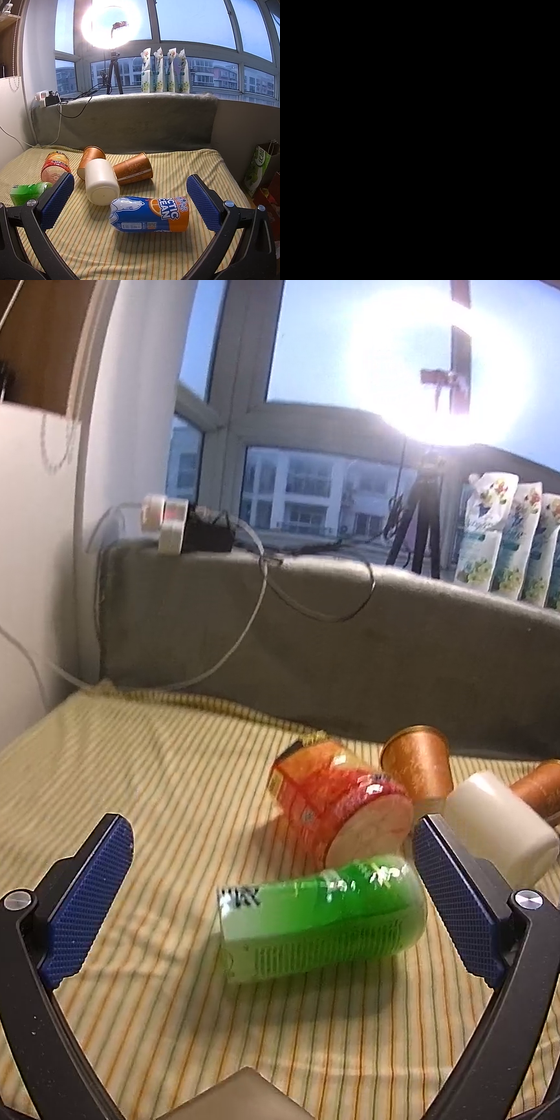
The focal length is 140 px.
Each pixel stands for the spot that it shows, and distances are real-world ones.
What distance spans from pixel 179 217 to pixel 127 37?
2.040 feet

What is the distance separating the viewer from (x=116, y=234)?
7.65 inches

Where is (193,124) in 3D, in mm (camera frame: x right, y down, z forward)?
(196, -55, 465)

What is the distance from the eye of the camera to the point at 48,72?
634mm

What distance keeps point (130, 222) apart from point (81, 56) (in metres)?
1.34

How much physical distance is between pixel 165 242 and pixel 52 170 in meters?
0.28

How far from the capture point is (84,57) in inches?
40.68

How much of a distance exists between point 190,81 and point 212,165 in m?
0.39

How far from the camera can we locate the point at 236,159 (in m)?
0.50

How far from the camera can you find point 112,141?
51.4cm

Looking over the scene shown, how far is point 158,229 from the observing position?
0.17m

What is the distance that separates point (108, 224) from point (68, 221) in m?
0.09

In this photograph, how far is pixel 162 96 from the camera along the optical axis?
1.455ft

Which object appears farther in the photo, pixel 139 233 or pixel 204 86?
pixel 204 86

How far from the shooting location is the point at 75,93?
110.1 centimetres

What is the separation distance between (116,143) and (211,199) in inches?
18.28

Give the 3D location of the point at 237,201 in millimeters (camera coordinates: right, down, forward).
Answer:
(222, 139, 222)

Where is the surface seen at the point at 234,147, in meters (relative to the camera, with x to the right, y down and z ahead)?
(0.413, 0.037, 0.482)

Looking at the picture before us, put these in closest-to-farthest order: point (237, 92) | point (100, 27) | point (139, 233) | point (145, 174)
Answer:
point (139, 233), point (145, 174), point (100, 27), point (237, 92)

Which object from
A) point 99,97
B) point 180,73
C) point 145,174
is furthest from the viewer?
point 180,73

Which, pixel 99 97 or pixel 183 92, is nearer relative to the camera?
pixel 99 97

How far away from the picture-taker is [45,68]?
0.60m
